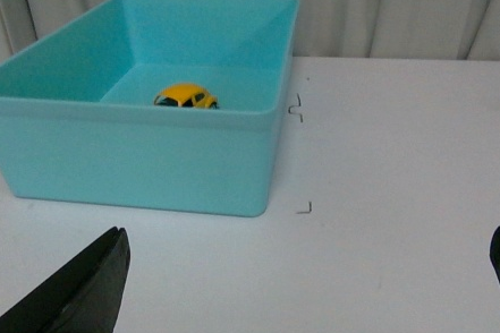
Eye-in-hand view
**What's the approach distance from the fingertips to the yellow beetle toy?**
approximately 0.375 metres

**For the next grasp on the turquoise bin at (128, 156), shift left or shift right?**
left

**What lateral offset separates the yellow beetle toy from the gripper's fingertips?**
left by 0.093 metres

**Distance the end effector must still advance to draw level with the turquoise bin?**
approximately 0.222 metres

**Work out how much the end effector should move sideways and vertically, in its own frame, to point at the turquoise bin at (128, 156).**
left by 0.113 metres and down by 0.122 metres

